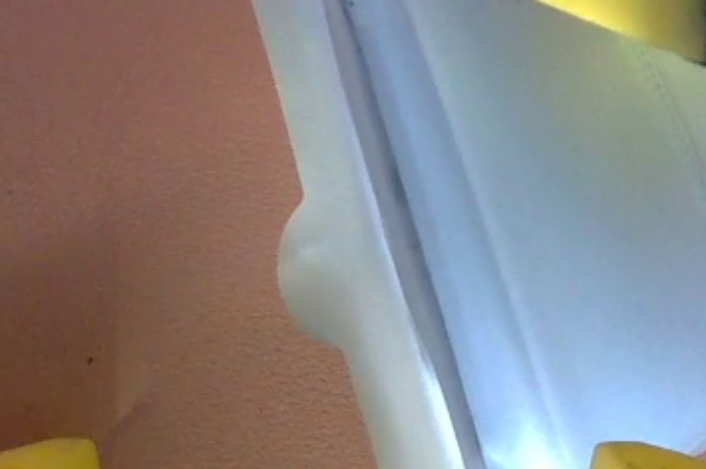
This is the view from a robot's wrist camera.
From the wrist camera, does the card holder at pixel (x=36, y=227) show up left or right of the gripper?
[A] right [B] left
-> [B]
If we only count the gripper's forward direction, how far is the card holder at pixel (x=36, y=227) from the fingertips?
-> 1.6 centimetres
